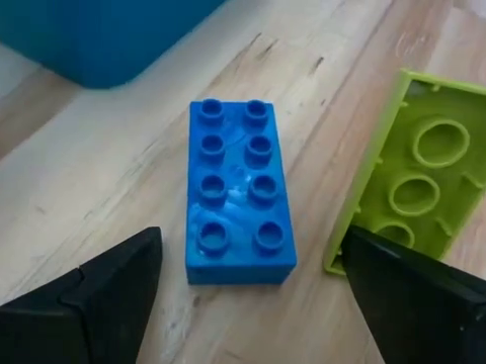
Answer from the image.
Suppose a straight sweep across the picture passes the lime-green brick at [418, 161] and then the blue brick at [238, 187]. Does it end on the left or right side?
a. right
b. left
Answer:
b
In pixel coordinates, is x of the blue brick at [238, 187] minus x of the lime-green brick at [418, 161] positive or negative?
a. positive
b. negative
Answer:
b
